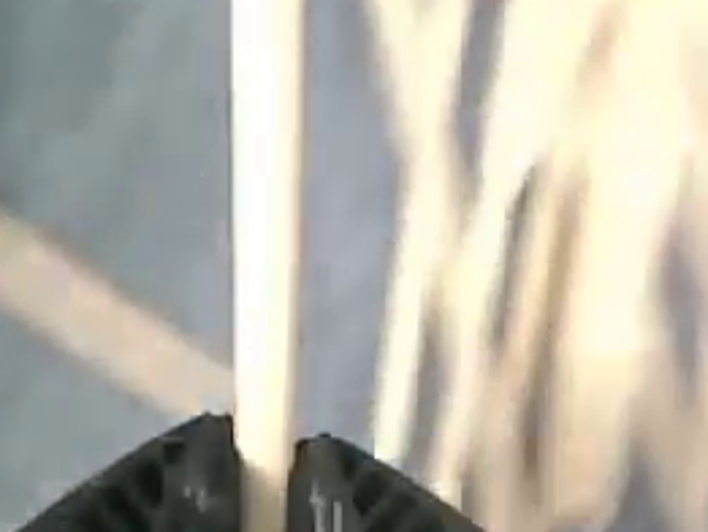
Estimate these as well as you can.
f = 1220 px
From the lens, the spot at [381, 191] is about 9.0 in away.
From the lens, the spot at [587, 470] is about 9.2 in away.
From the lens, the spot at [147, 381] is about 8.7 in away.
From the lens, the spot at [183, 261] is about 8.8 in away.
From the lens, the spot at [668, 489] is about 9.5 in away.
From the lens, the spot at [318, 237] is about 8.9 in away.
